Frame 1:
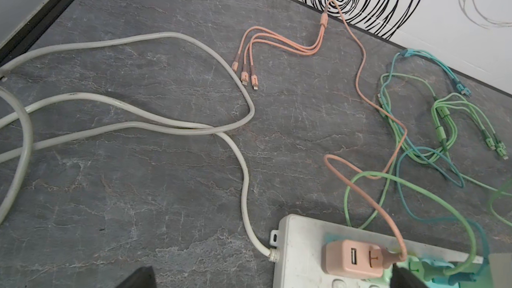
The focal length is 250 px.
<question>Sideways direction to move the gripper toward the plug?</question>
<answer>right</answer>
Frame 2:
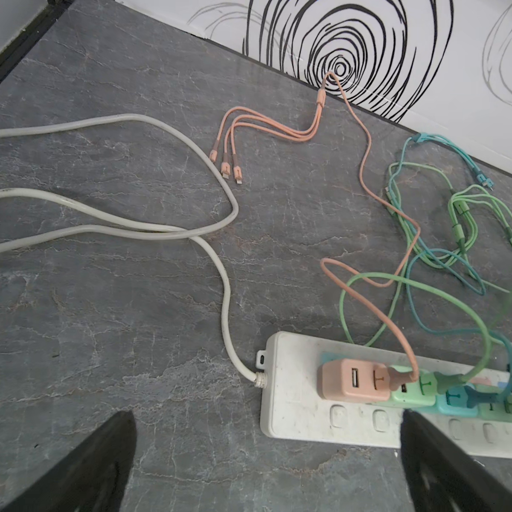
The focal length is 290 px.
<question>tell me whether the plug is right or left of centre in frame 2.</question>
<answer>right</answer>
